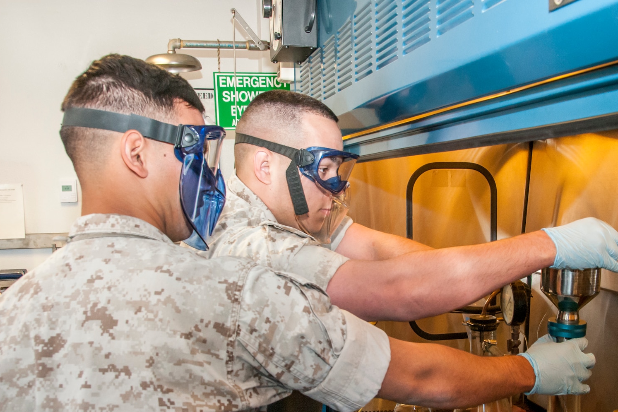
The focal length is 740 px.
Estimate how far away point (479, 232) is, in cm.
185.7
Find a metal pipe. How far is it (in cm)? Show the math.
Position in the image: (215, 44)
Opposite edges: (167, 44), (268, 45)
Size in the image = √((268 − 167)² + (45 − 44)²) = 101 px
Real size ≈ 40.2 cm
Depth = focal length × real size ÷ size in the image = 740 × 40.2 ÷ 101 = 294.5 cm
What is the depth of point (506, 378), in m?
1.208
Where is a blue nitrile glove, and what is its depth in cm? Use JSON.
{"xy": [586, 245], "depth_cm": 123.4}
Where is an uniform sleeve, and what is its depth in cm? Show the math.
Position in the image: (310, 341)
Opposite edges: (242, 291), (378, 389)
Size in the image = √((378 − 242)² + (389 − 291)²) = 168 px
Real size ≈ 23.5 cm
Depth = focal length × real size ÷ size in the image = 740 × 23.5 ÷ 168 = 103.5 cm
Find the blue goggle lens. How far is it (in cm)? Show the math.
Position in the image: (201, 184)
Opposite edges: (198, 248), (205, 126)
Size in the image = √((205 − 198)² + (248 − 126)²) = 122 px
Real size ≈ 20.5 cm
Depth = focal length × real size ÷ size in the image = 740 × 20.5 ÷ 122 = 124.3 cm
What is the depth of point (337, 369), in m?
1.048
